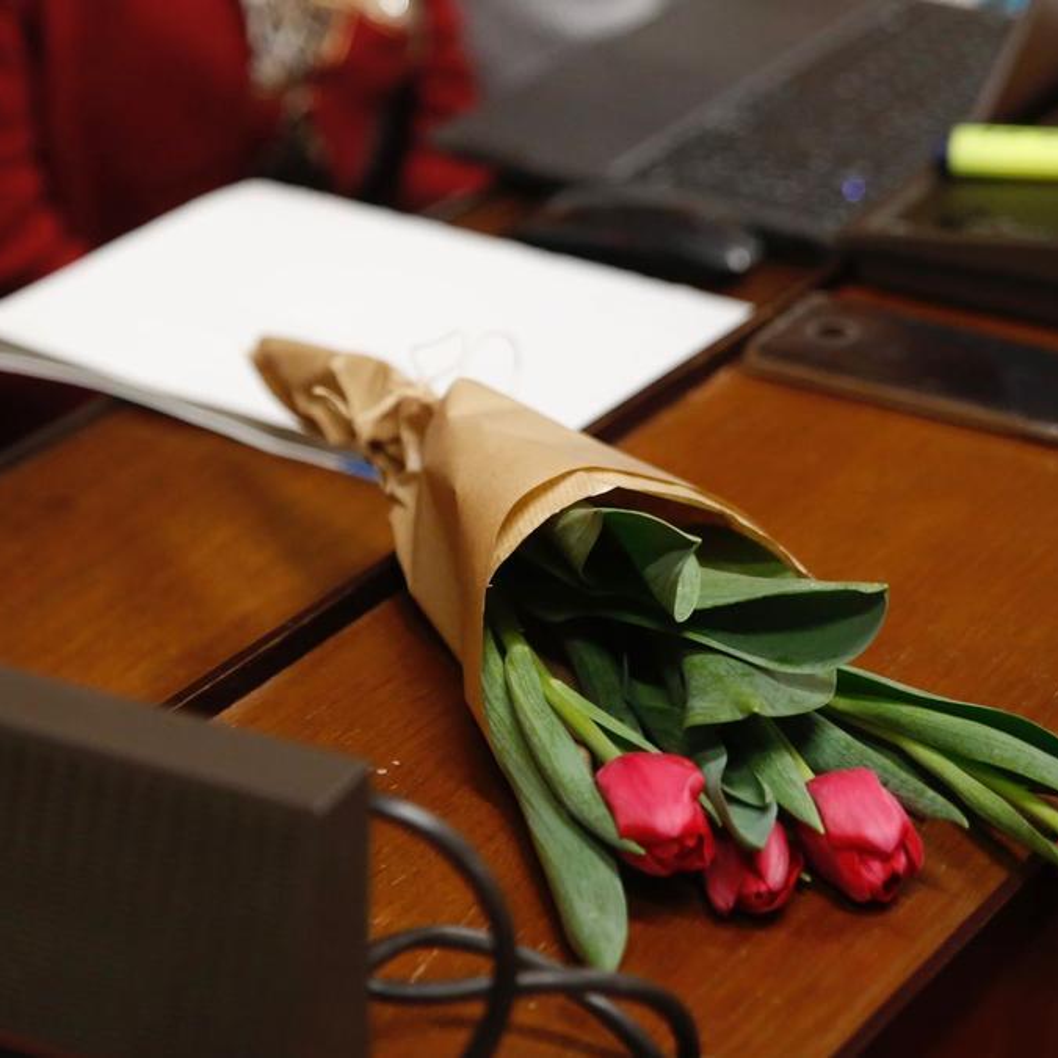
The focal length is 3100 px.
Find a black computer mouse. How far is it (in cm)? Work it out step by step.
Position in the image: (643, 235)
Edge pixels: (527, 217), (762, 253)
Apparent size = √((762 − 527)² + (253 − 217)²) = 238 px
True size ≈ 9.2 cm
Distance from the camera = focal length × true size ÷ apparent size = 3100 × 9.2 ÷ 238 = 119.8 cm
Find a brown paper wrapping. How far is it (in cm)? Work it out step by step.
Position in the image: (467, 475)
Edge pixels: (257, 370), (795, 565)
Apparent size = √((795 − 257)² + (565 − 370)²) = 572 px
True size ≈ 17.6 cm
Distance from the camera = focal length × true size ÷ apparent size = 3100 × 17.6 ÷ 572 = 95.4 cm
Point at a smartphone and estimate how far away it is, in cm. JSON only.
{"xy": [961, 376], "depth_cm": 110.5}
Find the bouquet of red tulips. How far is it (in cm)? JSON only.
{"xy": [709, 682], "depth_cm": 87.7}
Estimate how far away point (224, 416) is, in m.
1.120
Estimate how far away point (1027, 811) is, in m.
0.861
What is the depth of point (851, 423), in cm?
108.9
